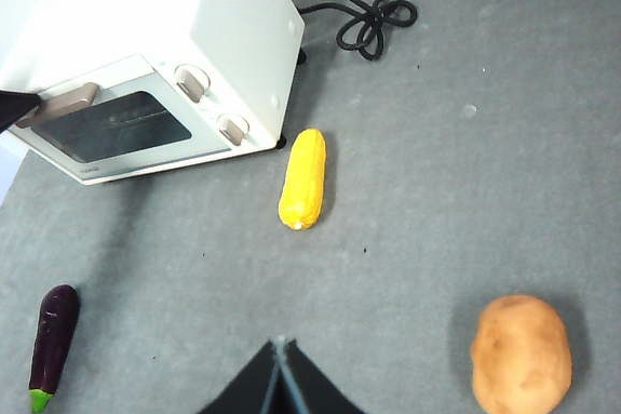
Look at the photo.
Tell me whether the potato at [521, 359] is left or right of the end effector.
Looks like right.
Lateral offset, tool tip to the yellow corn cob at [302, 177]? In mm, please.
About 22 millimeters right, I think.
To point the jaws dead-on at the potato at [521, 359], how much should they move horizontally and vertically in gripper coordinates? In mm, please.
The gripper should go 158 millimeters right and 108 millimeters down.
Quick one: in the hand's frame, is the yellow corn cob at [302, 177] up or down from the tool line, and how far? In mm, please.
Shift 37 millimeters down.
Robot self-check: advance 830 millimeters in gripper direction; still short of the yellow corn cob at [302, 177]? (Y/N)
N
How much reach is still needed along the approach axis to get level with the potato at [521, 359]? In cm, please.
About 16.3 centimeters, forward only.
